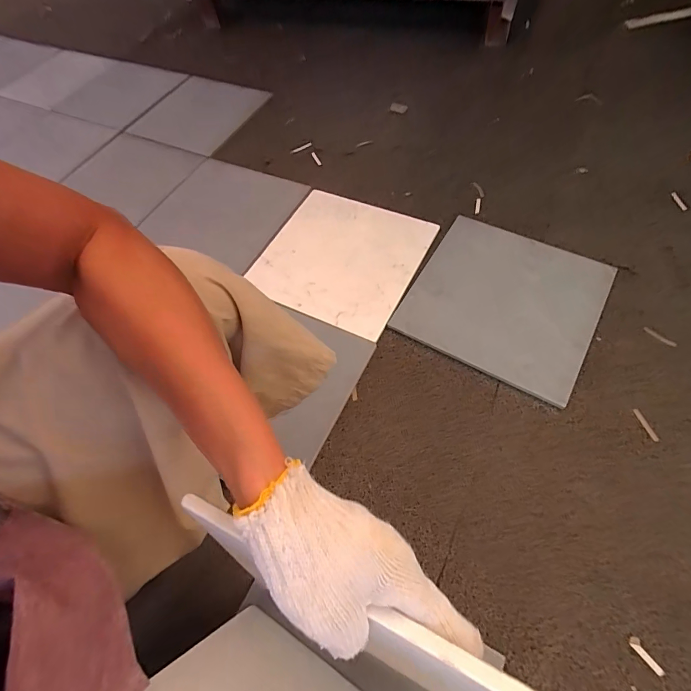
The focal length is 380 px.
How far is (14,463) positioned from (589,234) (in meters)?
0.947

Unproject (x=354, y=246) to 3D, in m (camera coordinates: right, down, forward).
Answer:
(0.018, -0.203, 0.780)

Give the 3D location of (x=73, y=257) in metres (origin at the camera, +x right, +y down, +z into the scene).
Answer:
(-0.157, -0.051, 0.220)

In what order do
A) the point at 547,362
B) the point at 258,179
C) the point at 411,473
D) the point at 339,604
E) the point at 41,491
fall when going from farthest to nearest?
the point at 258,179 > the point at 547,362 > the point at 411,473 > the point at 41,491 > the point at 339,604

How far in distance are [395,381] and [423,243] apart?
12.26 inches

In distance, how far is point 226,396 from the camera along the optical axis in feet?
0.714

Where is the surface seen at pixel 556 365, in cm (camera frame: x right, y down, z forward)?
(34.4, 3.3, 62.0)

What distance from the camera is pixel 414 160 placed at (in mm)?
942

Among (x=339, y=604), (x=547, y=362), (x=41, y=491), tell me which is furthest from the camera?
(x=547, y=362)

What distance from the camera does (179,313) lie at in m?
0.232

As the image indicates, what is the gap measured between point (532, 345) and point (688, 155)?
672 millimetres

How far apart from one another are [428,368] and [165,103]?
1.460m

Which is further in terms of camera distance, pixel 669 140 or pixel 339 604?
pixel 669 140

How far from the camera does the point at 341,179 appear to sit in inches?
39.37

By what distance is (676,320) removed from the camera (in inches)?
25.55

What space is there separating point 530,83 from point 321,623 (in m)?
1.303

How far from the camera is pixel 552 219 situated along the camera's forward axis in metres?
0.805

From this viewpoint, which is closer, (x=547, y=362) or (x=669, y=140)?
(x=547, y=362)

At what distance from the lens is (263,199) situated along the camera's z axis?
0.858 m

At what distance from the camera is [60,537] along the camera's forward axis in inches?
11.91

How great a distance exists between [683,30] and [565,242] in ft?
3.745

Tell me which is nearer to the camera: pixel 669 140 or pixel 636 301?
pixel 636 301

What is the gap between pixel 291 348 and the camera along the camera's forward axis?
0.372 meters
